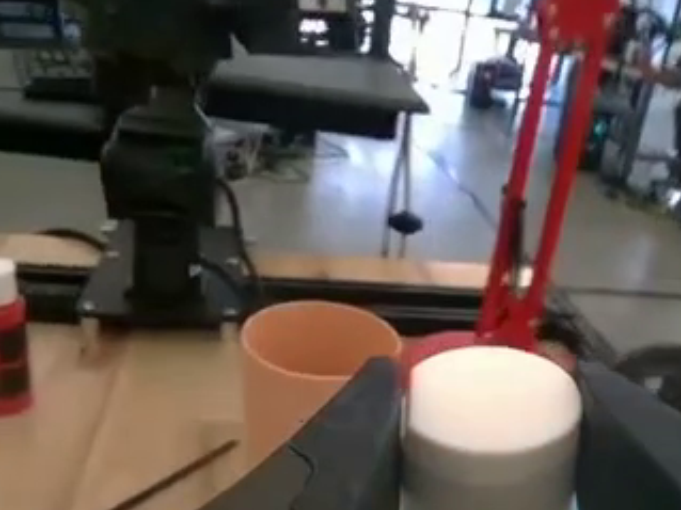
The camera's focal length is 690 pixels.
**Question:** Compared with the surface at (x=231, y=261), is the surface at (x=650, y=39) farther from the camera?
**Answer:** Yes.

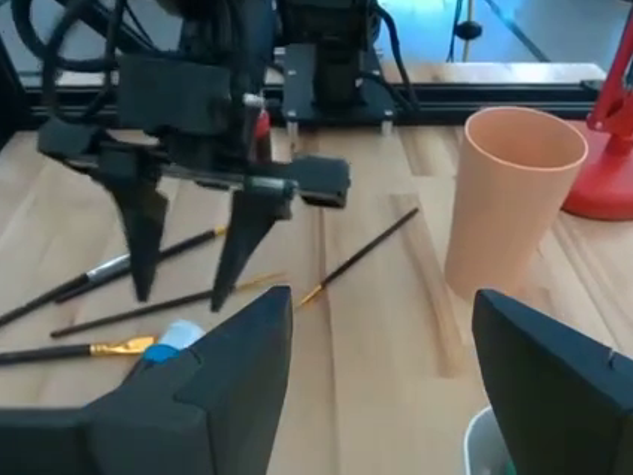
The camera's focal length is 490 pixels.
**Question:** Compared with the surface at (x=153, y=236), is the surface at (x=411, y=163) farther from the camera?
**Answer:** Yes.

